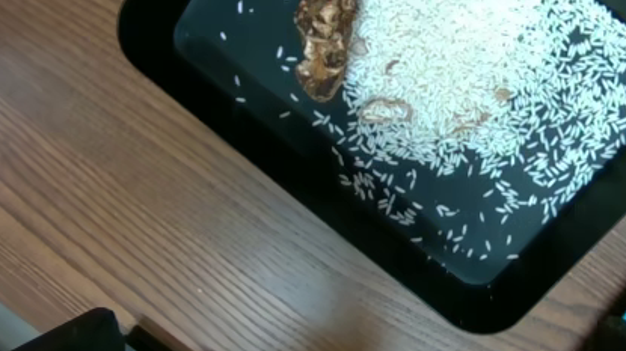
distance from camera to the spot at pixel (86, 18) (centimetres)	32
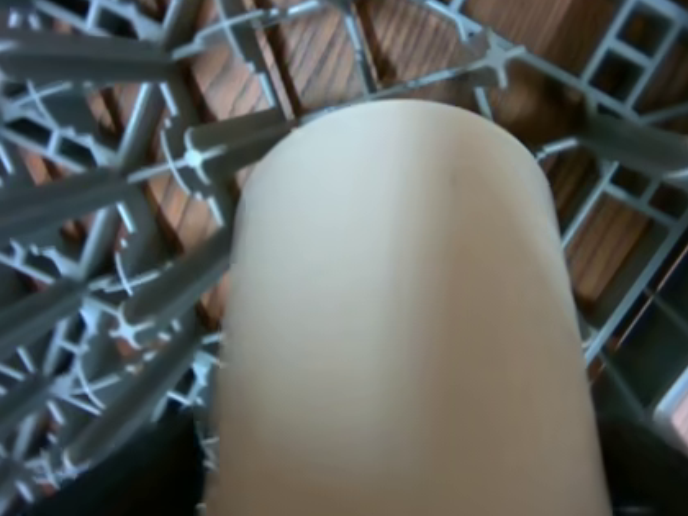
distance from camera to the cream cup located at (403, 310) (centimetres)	7
